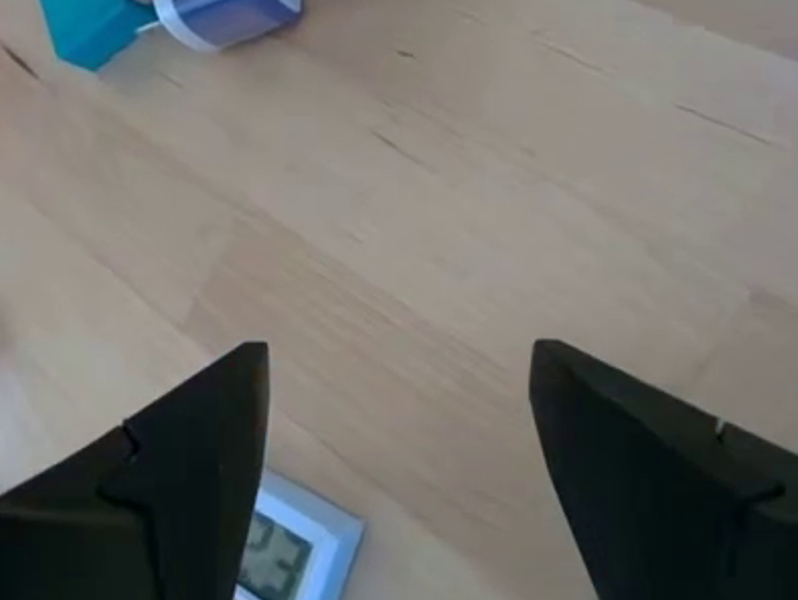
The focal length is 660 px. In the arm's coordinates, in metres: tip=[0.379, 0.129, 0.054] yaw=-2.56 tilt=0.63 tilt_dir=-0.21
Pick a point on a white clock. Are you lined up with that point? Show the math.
White clock: pixel (288, 556)
Where the gripper would land if lowered straight down: (508, 350)
Gap right in the picture ≈ -0.056 m
Gap up in the picture ≈ -0.056 m
Picture right, in the arm's axes = (cos(yaw), sin(yaw)) = (cos(-2.56), sin(-2.56)) = (-0.836, -0.549)
Picture up, in the arm's axes = (-sin(yaw), cos(yaw)) = (0.549, -0.836)
Move = gap right × picture right + gap up × picture up = -0.056 × (-0.836, -0.549) + (-0.056) × (0.549, -0.836) = (0.016, 0.078) m
New position = tip + move = (0.379, 0.129) + (0.016, 0.078) = (0.395, 0.207) m
Distance to move = √(0.016² + 0.078²) = 0.080 m
Lined up (within 0.02 m)? 0.080 ≥ 0.02, so no
